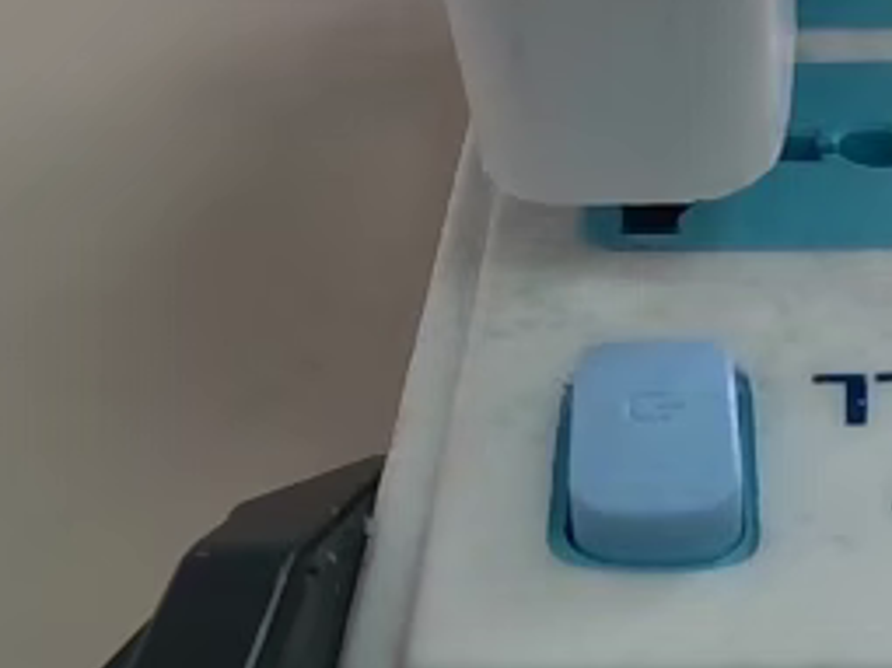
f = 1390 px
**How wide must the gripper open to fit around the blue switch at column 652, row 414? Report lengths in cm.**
1.1 cm

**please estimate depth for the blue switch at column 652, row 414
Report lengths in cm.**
8.7 cm

